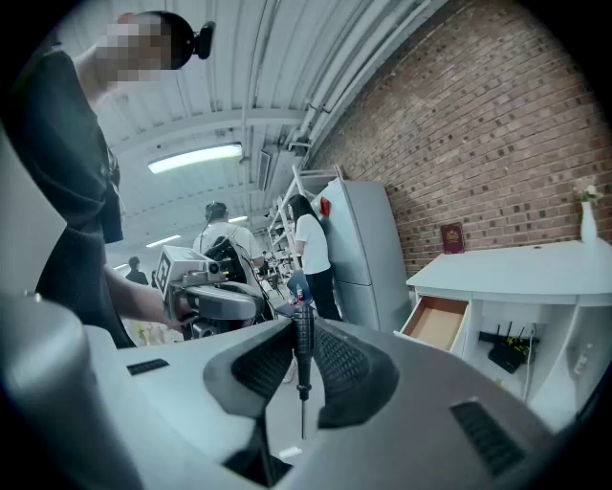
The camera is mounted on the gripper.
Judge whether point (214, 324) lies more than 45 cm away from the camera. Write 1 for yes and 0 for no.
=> 0
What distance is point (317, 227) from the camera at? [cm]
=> It's 118.5 cm away.
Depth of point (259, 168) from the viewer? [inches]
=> It's about 88.3 in away.
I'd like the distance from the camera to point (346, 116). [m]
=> Somewhere near 1.308 m.
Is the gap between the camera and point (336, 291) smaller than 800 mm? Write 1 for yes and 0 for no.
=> 0
